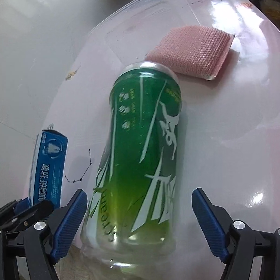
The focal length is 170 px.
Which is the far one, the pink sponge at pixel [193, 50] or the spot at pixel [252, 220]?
Looking at the pink sponge at pixel [193, 50] and the spot at pixel [252, 220], the one further back is the pink sponge at pixel [193, 50].
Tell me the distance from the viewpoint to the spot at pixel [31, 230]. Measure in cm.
The distance from the camera to the spot at pixel [31, 230] comes out to 6.1cm.
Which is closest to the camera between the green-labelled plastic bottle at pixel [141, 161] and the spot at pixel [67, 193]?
Between the green-labelled plastic bottle at pixel [141, 161] and the spot at pixel [67, 193], the one that comes first in depth is the green-labelled plastic bottle at pixel [141, 161].
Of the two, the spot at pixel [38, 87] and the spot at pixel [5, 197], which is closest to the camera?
Between the spot at pixel [38, 87] and the spot at pixel [5, 197], the one that comes first in depth is the spot at pixel [5, 197].
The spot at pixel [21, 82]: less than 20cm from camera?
No
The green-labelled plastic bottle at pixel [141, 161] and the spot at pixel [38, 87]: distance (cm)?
The distance of the green-labelled plastic bottle at pixel [141, 161] from the spot at pixel [38, 87] is about 48.6cm.
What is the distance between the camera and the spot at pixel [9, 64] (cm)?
In camera coordinates, the spot at pixel [9, 64] has a depth of 34.4cm.
